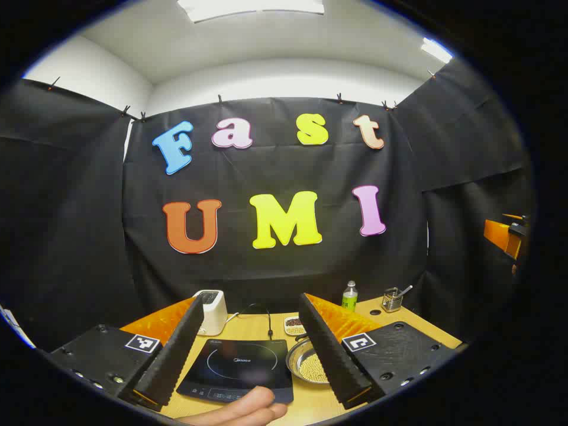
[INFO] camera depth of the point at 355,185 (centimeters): 98.8
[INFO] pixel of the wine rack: Wine rack not visible.
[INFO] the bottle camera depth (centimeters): 63.9
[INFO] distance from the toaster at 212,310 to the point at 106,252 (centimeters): 64.0
